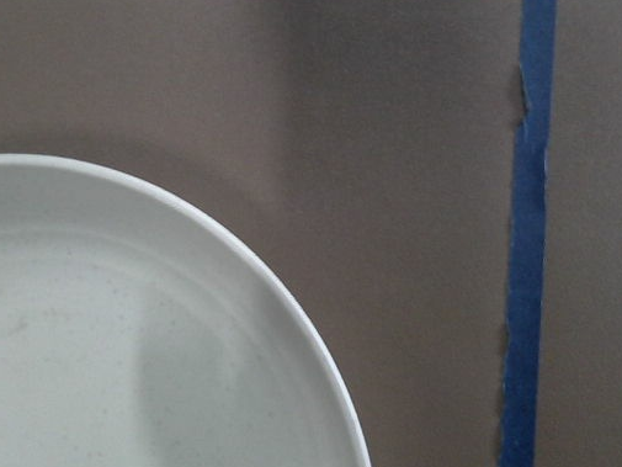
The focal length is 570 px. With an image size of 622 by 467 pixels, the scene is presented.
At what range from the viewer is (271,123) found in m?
0.179

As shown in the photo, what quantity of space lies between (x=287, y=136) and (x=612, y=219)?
10.1 centimetres

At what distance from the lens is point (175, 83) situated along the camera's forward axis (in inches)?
7.18

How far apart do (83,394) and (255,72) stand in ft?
0.372

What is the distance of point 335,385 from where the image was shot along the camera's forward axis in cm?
15.3

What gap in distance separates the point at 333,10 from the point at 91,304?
11.8 centimetres

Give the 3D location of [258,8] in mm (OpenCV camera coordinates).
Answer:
(-17, -72, 182)

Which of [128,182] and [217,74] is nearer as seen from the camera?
[128,182]

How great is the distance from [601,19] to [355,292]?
11.1 cm

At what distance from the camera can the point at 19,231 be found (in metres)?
0.171

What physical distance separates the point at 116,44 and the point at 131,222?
0.062 meters

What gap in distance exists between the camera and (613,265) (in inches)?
6.66

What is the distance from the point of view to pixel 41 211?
0.550 ft

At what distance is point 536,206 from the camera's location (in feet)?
0.563

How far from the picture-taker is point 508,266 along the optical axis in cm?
17.1

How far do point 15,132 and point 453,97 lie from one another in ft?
0.464

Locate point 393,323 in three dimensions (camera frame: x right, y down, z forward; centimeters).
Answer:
(2.5, 2.7, 17.3)

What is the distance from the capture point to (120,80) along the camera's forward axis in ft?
0.603

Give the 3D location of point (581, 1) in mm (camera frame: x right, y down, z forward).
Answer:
(82, -70, 174)

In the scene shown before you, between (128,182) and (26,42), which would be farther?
(26,42)
